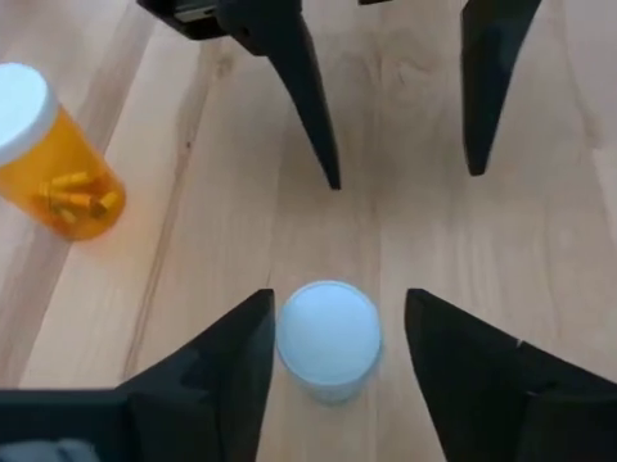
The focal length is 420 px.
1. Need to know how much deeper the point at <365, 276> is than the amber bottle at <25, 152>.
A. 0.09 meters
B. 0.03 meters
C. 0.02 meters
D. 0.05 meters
B
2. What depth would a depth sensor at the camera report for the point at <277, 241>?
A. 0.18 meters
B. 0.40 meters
A
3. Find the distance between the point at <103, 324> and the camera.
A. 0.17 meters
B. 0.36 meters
A
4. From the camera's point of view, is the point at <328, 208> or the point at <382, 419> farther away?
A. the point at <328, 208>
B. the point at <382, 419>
A
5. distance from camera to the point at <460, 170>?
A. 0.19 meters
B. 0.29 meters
A
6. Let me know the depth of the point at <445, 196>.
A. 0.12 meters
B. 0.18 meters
B
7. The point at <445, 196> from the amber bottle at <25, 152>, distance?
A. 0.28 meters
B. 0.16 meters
B
